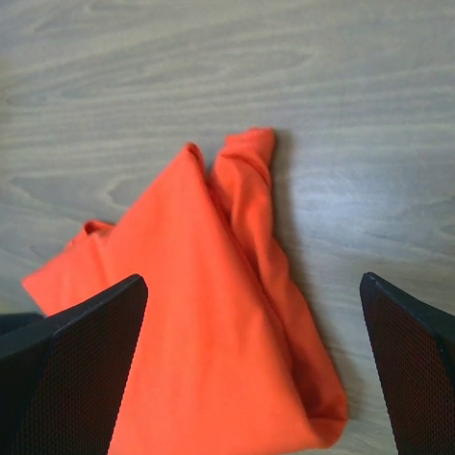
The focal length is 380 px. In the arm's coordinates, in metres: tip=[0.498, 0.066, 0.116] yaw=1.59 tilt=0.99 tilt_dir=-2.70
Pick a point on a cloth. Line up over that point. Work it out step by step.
Cloth: pixel (235, 380)
Spot straight below the gripper: (340, 261)
Error right in the picture ≈ -0.053 m
Error up in the picture ≈ -0.070 m
Picture right, in the arm's axes = (cos(yaw), sin(yaw)) = (cos(1.59), sin(1.59)) = (-0.019, 1.000)
Picture up, in the arm's axes = (-sin(yaw), cos(yaw)) = (-1.000, -0.019)
Move = error right * picture right + error up * picture up = -0.053 * (-0.019, 1.000) + (-0.070) * (-1.000, -0.019) = (0.071, -0.052) m
New position = tip + move = (0.498, 0.066) + (0.071, -0.052) = (0.569, 0.014) m
Length of the move = sqrt(0.071^2 + (-0.052)^2) = 0.088 m
Lined up before the move (within 0.02 m)? 0.088 >= 0.02, so no
